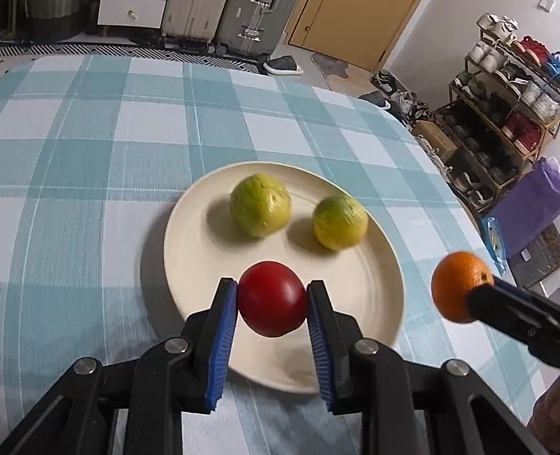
Taking depth into account, the cream plate at (191, 255) and the red tomato at (273, 305) are 5 inches apart.
The photo places the checked tablecloth at (47, 176) at a depth of 8 inches.
The distance separating the spot at pixel (246, 417) and the checked tablecloth at (47, 176) is roughly 10 inches.
Between the cream plate at (191, 255) and the red tomato at (273, 305), the one lying at greater depth is the cream plate.
